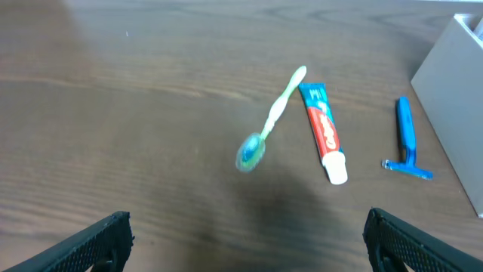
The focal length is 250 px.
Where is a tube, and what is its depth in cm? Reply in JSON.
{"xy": [312, 90], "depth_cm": 30.6}
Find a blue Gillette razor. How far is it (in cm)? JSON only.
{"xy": [406, 166], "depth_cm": 23.6}
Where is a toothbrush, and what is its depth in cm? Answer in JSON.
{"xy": [250, 152], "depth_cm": 23.9}
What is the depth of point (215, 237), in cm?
20.6
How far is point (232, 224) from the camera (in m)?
0.213
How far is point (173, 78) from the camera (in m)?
0.340
